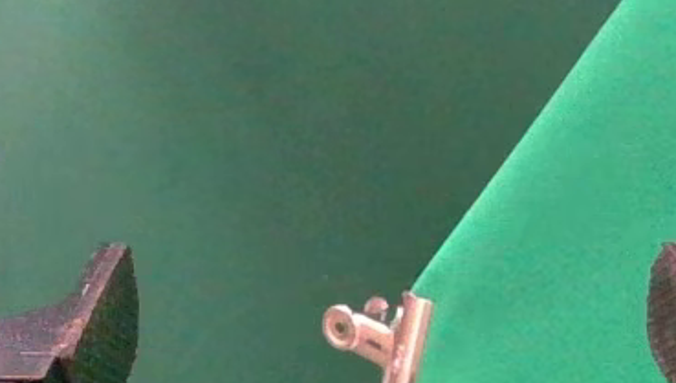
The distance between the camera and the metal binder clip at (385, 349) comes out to 43.5 centimeters.
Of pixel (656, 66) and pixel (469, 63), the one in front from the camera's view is pixel (656, 66).
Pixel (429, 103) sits 41.8 centimeters from the camera.
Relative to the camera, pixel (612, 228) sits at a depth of 34.3 centimeters.
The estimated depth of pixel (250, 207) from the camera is 53.6 centimeters.
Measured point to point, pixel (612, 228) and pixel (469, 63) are 11.1 centimeters apart.
